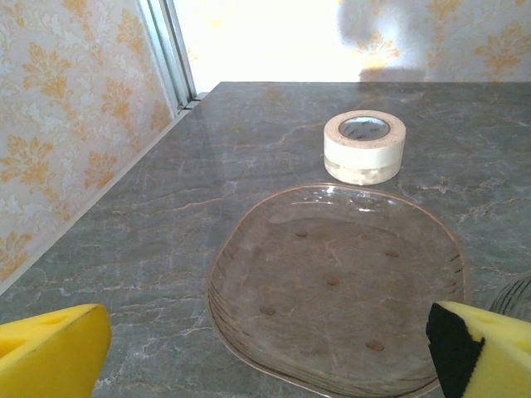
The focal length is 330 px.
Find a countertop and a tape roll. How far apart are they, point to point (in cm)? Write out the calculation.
Countertop: pixel (125, 249), depth ≈ 25.4 cm
Tape roll: pixel (364, 147), depth ≈ 25.6 cm
Gap across the image ≈ 20.4 cm
Depth gap = 25.6 - 25.4 = 0.2 cm
Distance = √(gap across the image² + depth gap²) = √(20.4² + 0.2²) = 20.4 cm
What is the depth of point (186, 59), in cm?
49.6
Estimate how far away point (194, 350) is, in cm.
18.5
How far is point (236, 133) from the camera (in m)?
0.371
